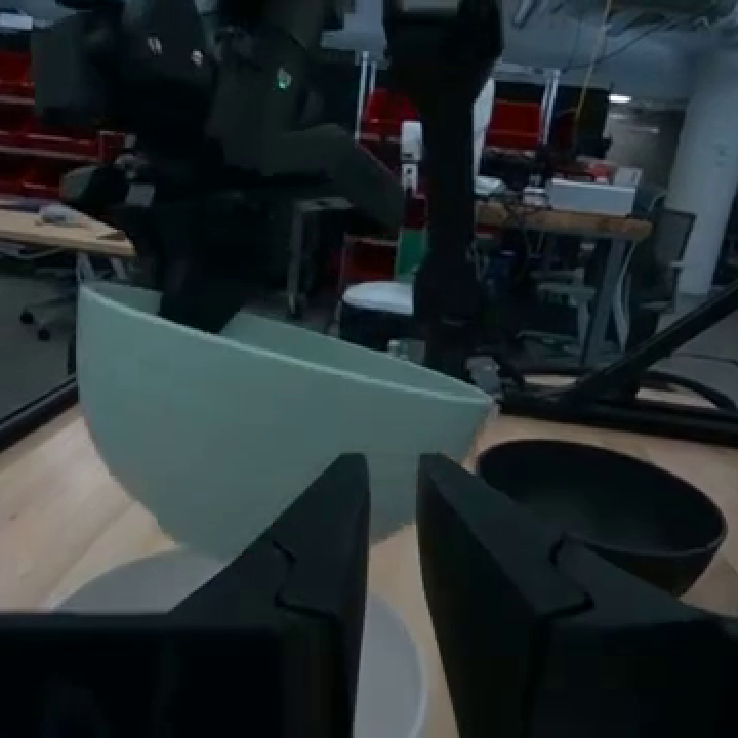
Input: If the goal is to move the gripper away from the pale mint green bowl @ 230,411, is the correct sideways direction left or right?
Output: Right.
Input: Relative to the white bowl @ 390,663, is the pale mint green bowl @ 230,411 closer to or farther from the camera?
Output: Closer.
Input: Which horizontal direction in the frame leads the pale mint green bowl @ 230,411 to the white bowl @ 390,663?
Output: Right.
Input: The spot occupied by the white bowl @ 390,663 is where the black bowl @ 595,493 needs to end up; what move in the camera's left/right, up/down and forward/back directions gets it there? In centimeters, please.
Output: 16.1 cm to the left, 7.0 cm down, 13.0 cm back.
